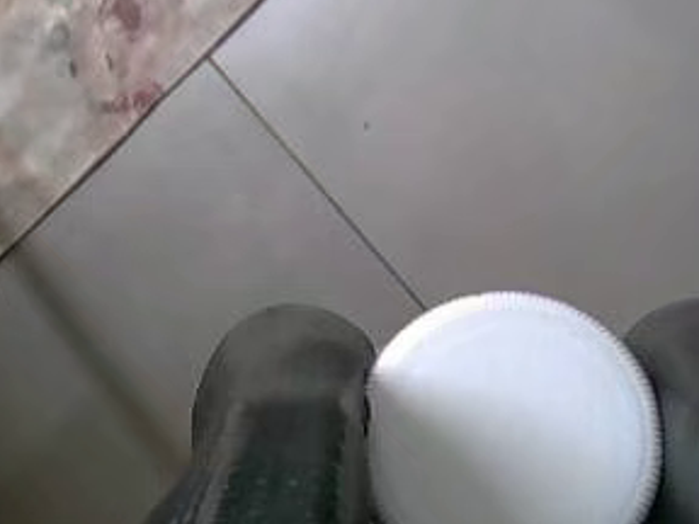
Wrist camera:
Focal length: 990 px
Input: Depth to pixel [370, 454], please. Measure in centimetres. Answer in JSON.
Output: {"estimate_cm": 8.2}
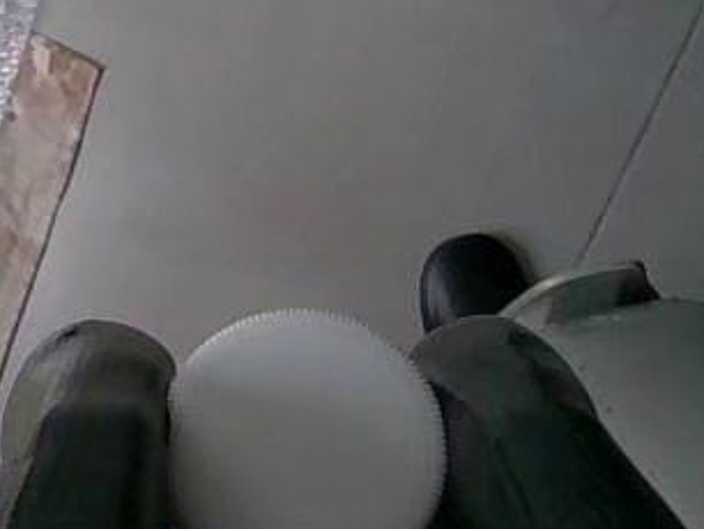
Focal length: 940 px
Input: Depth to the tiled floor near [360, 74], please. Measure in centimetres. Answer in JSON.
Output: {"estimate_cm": 63.4}
